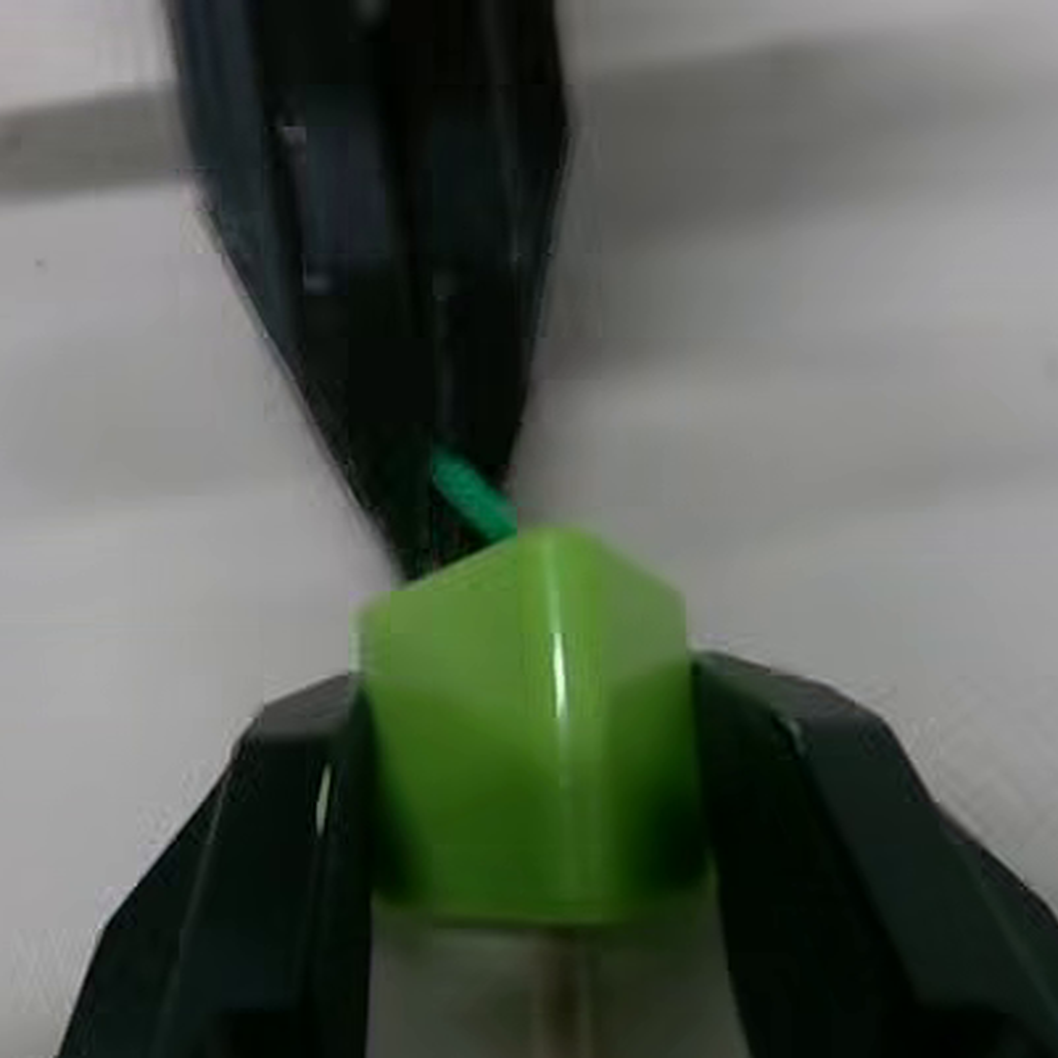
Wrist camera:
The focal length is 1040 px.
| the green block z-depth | 3.1 inches |
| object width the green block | 1.1 inches |
